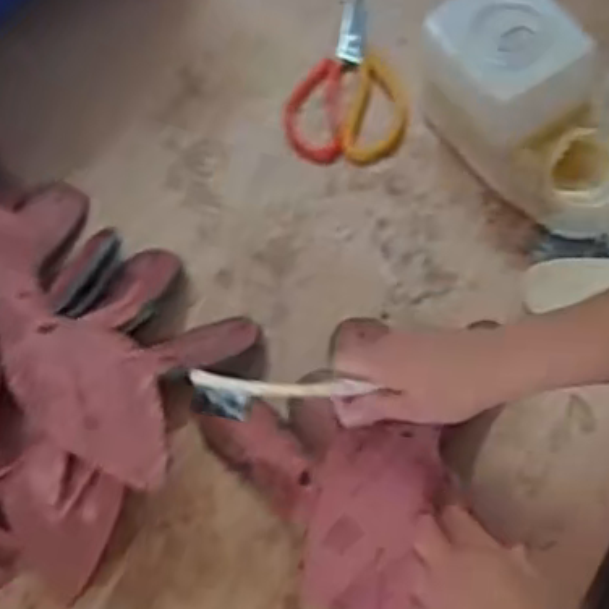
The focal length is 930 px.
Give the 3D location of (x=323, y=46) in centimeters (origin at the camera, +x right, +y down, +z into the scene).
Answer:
(2.2, -25.5, 93.8)

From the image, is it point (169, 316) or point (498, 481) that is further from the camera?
point (169, 316)

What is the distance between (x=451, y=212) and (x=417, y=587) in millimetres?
327

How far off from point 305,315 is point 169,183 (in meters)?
0.170

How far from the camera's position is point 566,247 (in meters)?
0.773

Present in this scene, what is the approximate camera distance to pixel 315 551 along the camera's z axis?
25.35 inches

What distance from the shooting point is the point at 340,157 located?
2.803ft

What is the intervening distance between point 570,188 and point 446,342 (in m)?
0.240

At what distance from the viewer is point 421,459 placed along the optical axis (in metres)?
0.653

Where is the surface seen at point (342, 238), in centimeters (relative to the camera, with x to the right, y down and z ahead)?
(3.6, -5.7, 82.0)

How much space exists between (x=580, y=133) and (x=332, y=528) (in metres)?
0.375

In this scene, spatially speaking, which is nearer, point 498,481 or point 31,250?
point 498,481

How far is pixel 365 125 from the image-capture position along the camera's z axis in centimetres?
86.0

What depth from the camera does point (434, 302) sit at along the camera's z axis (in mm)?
784

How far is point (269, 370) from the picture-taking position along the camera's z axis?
2.601 ft

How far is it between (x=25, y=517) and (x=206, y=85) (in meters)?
0.429

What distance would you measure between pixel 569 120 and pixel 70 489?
476mm

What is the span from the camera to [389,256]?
810 millimetres

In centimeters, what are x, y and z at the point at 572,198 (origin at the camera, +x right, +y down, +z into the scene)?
(22.1, -8.7, 74.6)

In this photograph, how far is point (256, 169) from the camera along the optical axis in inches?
34.18
